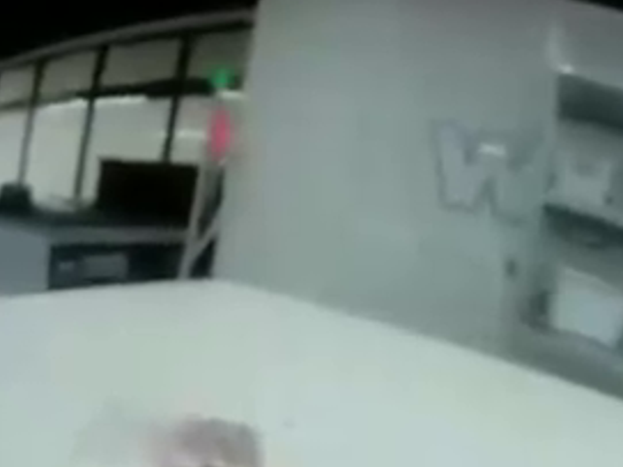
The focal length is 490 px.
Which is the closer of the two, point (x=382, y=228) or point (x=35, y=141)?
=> Looks like point (x=382, y=228).
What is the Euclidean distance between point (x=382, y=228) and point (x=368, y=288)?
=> 1.2 feet
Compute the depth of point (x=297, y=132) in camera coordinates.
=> 9.5 feet.
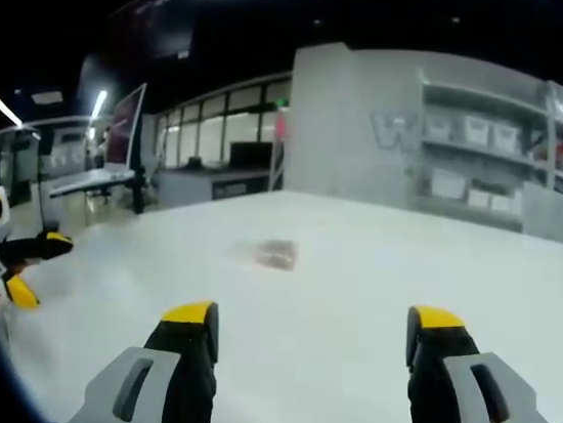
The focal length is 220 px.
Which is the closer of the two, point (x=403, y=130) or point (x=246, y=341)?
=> Looks like point (x=246, y=341).
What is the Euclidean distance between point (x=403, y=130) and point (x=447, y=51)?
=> 4.5 feet
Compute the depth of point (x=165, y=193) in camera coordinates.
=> 8.5 feet.
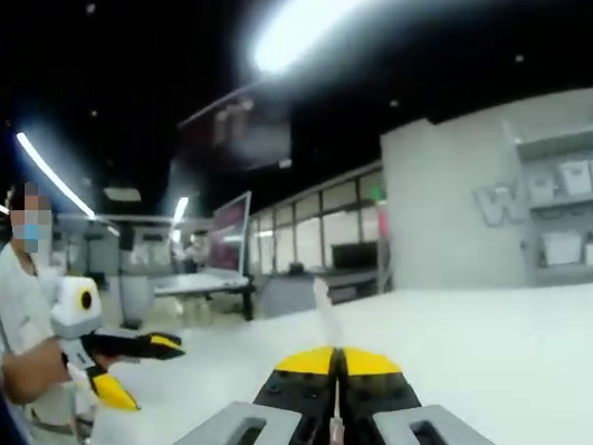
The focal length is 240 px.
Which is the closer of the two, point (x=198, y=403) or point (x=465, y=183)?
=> Looks like point (x=198, y=403).
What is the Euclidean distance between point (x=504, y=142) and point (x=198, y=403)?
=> 10.5 feet
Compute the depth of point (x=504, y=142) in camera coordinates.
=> 6.0 feet.
